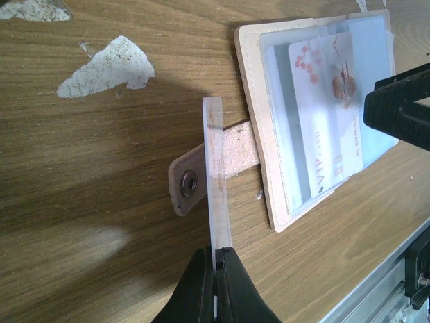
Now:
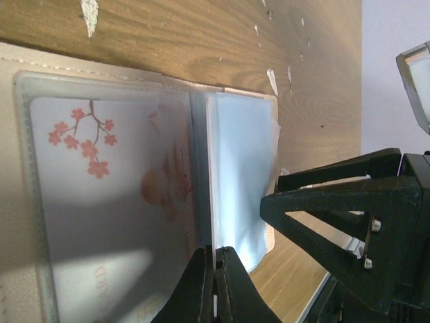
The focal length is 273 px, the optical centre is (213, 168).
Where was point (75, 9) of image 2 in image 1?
out of view
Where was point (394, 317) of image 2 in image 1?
out of view
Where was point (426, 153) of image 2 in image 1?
out of view
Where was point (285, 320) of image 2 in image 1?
[379, 247]
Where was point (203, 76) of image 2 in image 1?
[293, 11]
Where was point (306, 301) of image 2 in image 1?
[404, 237]
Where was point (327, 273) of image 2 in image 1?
out of view
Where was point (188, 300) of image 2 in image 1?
on the gripper
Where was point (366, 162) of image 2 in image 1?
out of view
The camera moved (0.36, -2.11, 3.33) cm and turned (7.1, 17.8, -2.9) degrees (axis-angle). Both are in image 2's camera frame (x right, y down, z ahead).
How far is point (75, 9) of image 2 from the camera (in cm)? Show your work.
In image 1: out of view, so can't triangulate
Depth ≈ 8.0 cm
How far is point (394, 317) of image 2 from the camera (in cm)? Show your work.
In image 1: out of view, so can't triangulate
Depth ≈ 29.5 cm
